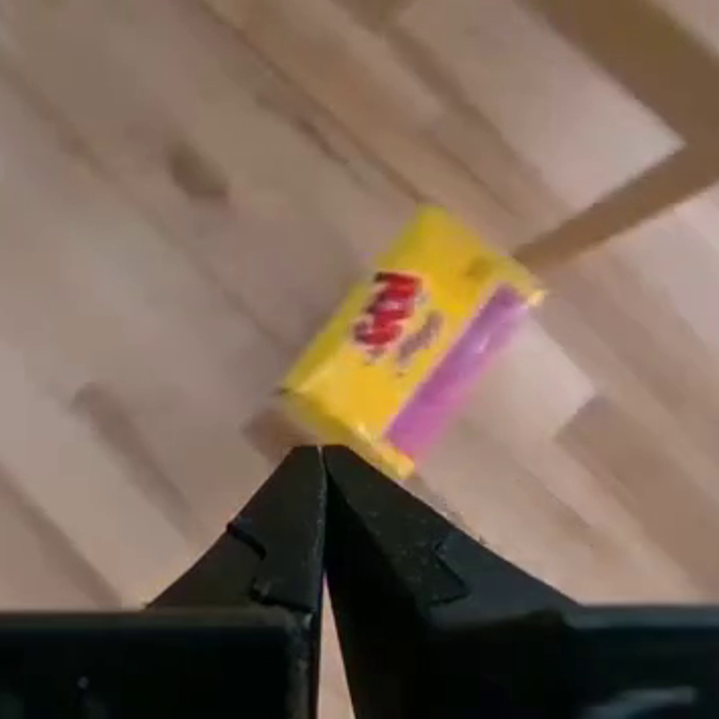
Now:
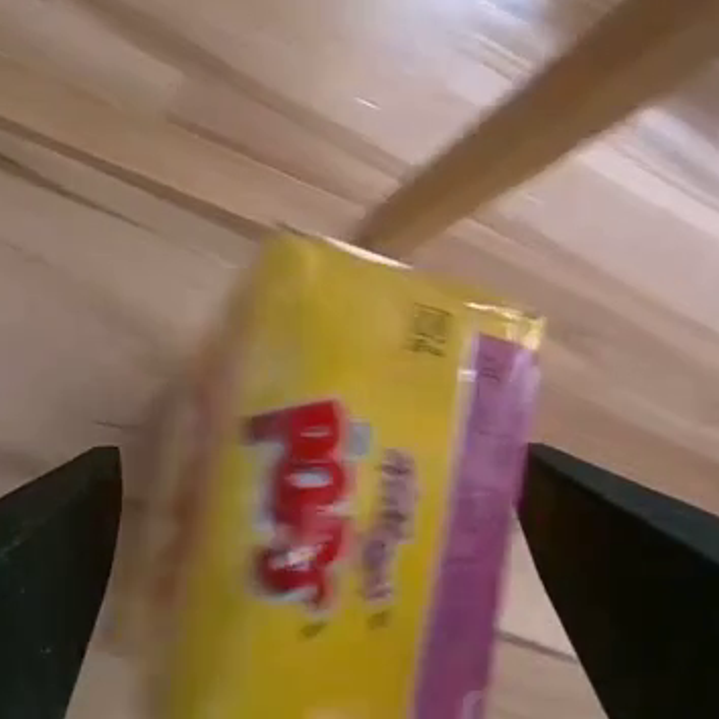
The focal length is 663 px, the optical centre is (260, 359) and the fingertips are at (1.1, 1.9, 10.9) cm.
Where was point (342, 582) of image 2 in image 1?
[389, 351]
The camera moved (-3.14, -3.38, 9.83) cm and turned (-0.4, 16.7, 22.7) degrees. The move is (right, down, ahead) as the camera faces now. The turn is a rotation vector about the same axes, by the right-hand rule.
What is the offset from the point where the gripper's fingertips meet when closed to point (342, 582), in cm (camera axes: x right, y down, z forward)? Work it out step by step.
Match in image 1: (389, 351)
Lens distortion: small
Corrected for the turn = (389, 351) rotated by (0.4, -16.7, -22.7) degrees = (185, 336)
Disparity in y = 336 - 582 = -246 px
Pixels from centre = 336 - 359 = -23 px
Depth = (focal length · move down - pixels from centre · move ahead) / disparity = (663 · (-3.38) - (-23) · 9.83) / (-246) = (-2240.94 - (-226.09)) / (-246) = -2014.85 / (-246) = 8.2 cm
Right of the camera = (x - centre x) · depth / focal length = (342 - 260) · 8.2 / 663 = 1.0 cm
Down from the camera = (y - centre y) · depth / focal length = (582 - 359) · 8.2 / 663 = 2.8 cm
From the fingertips = (right, down, depth) - fingertips = (1.0, 2.8, 8.2) - (1.1, 1.9, 10.9) = (-0.1, 0.9, -2.7) cm
Would closing now pinch that exact spot? maybe
